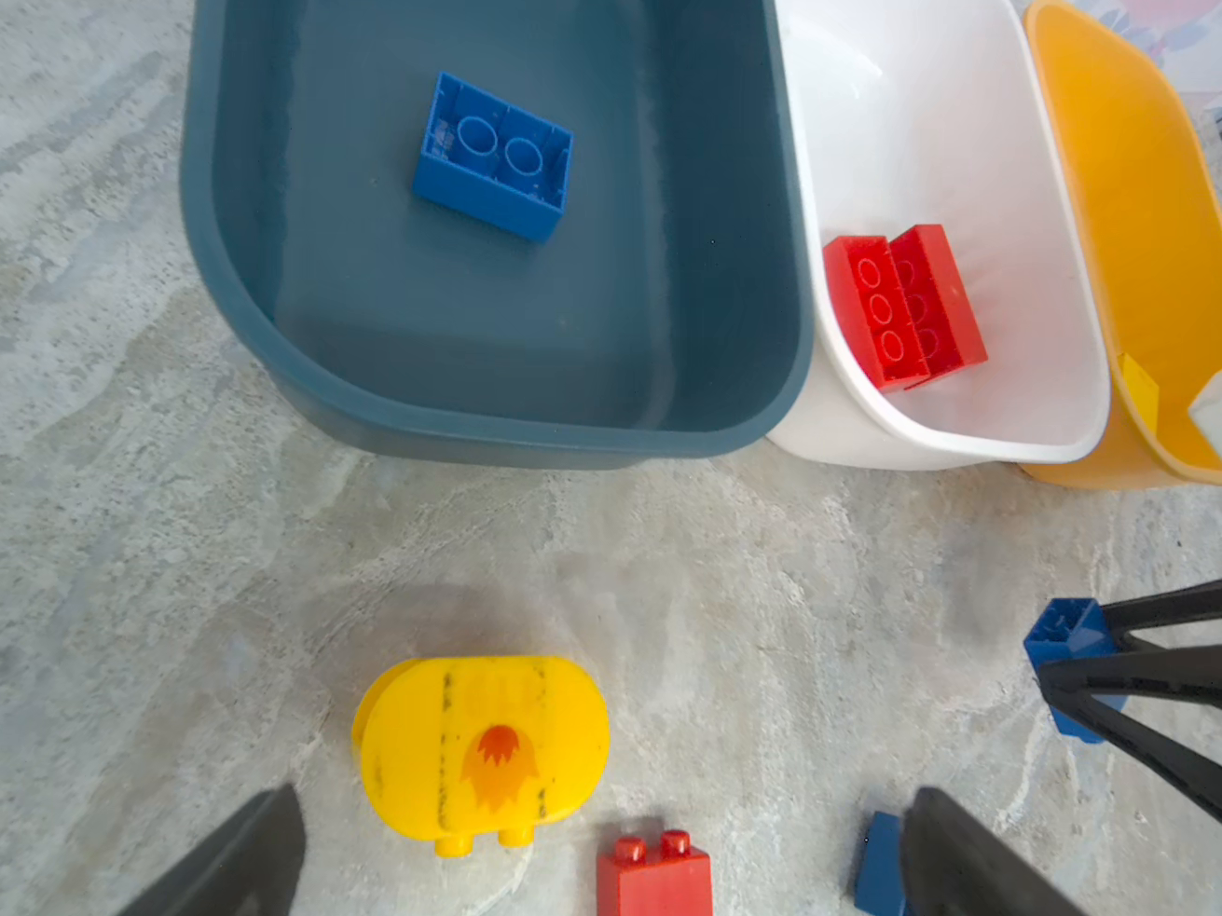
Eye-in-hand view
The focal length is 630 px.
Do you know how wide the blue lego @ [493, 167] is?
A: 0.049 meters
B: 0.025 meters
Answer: A: 0.049 meters
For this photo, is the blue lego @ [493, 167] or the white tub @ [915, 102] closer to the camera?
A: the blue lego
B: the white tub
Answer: A: the blue lego
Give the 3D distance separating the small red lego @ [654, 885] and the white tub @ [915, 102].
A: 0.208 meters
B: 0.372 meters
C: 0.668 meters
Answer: B: 0.372 meters
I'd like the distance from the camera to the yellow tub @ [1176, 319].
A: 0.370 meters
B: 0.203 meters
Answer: A: 0.370 meters
